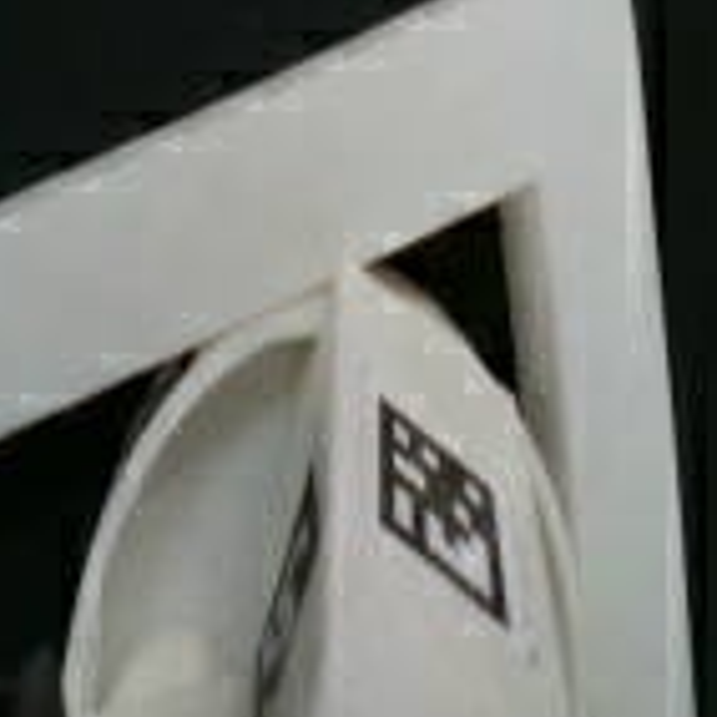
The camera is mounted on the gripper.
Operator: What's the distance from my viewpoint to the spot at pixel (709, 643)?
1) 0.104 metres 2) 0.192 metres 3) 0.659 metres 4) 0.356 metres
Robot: 2
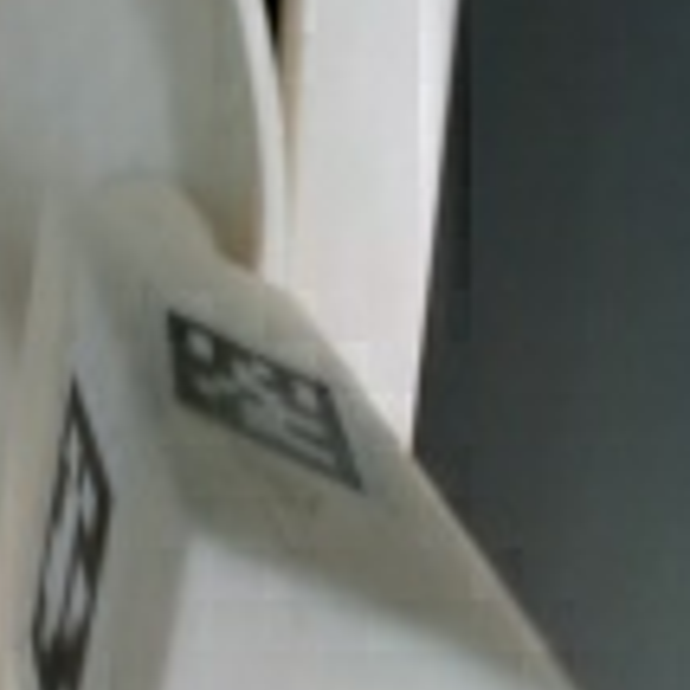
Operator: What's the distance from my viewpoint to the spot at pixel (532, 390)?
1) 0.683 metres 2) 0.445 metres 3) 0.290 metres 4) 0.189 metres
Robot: 4
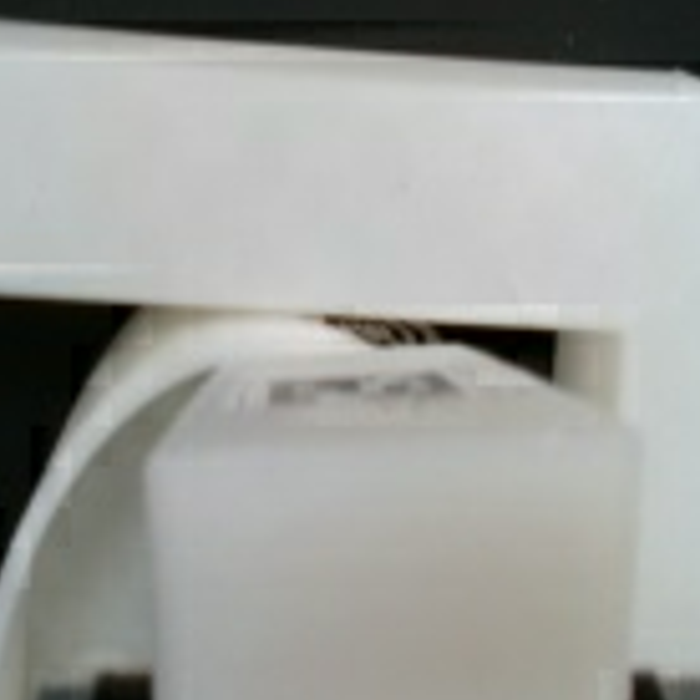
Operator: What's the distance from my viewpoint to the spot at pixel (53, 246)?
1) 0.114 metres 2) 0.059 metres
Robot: 1
